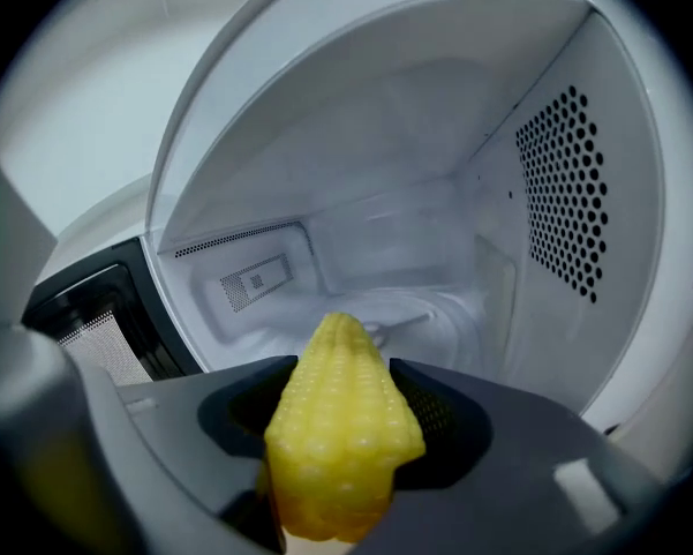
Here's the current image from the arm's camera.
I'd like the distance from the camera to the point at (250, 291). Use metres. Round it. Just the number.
0.26
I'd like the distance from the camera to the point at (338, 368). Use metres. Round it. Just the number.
0.08
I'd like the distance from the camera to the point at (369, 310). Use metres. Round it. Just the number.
0.27
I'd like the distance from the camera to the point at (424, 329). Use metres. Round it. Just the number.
0.20
